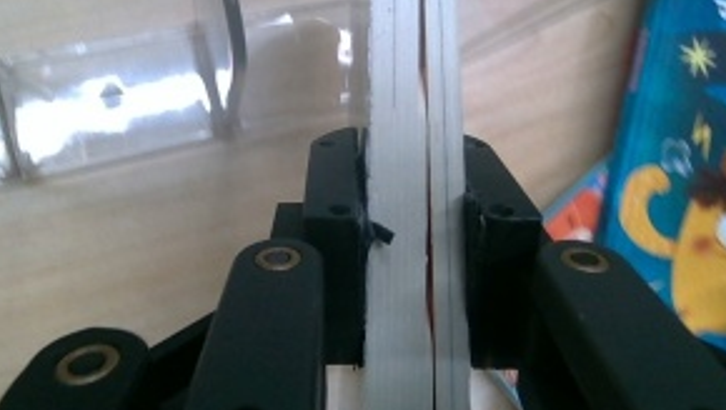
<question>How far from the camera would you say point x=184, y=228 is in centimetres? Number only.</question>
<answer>21.7</answer>
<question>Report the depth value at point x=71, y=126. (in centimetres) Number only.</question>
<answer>20.5</answer>
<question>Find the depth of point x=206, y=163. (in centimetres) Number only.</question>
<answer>21.9</answer>
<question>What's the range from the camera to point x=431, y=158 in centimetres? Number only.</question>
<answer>9.1</answer>
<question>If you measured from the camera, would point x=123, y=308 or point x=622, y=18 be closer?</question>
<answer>point x=123, y=308</answer>
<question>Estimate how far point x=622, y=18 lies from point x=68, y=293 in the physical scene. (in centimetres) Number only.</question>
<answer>28.1</answer>
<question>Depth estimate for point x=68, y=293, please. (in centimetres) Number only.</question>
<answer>20.6</answer>
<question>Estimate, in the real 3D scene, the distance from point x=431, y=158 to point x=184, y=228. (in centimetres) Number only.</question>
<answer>15.2</answer>
